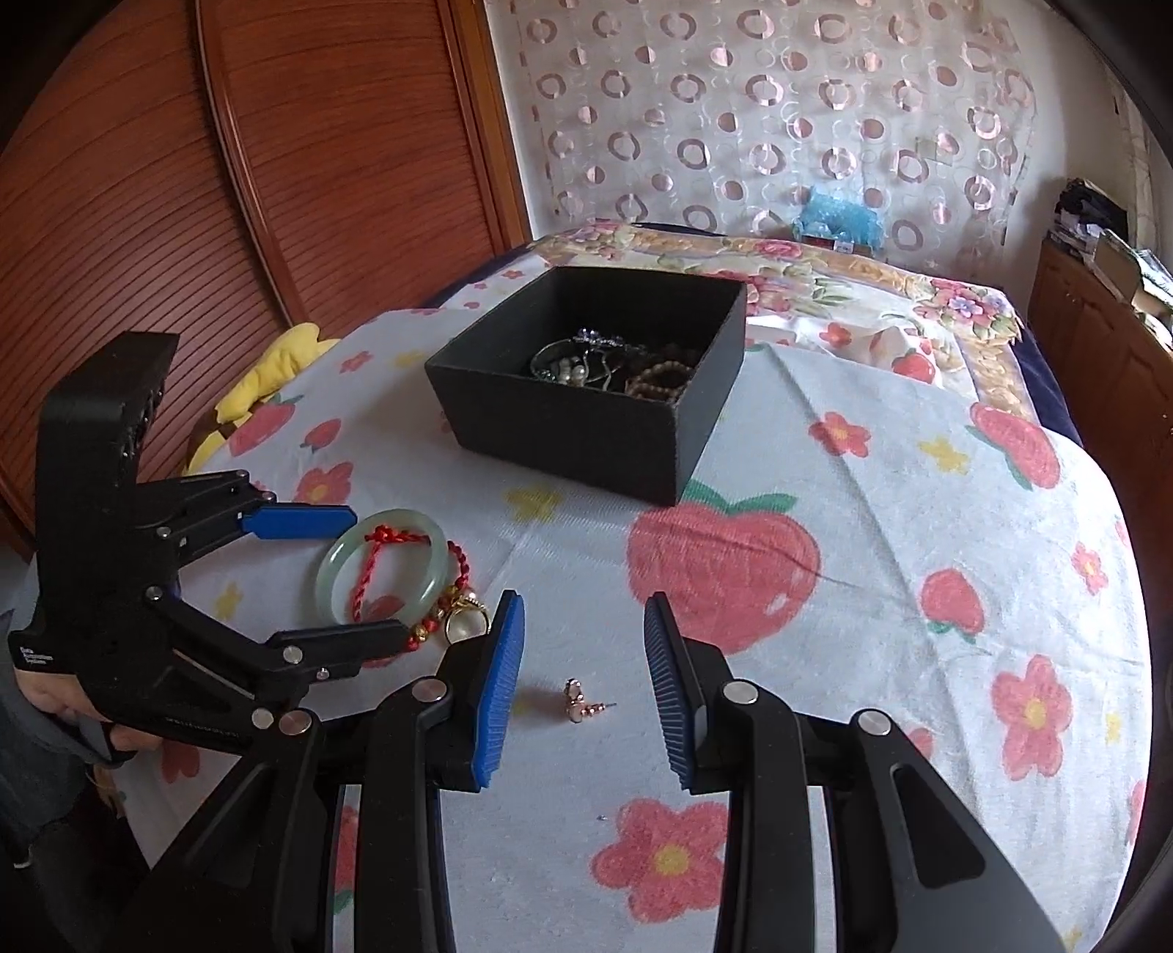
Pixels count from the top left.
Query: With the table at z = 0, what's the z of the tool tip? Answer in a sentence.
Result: The drop is 31 mm.
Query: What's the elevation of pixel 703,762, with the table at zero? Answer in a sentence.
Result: It's 68 mm up.
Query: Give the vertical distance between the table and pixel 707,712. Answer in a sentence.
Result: It's 65 mm up.
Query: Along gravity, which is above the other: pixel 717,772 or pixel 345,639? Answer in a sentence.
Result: It's pixel 717,772.
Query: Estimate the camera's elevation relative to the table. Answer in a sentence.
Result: The camera is at 151 mm.
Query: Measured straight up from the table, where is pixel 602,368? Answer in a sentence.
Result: It's 19 mm up.
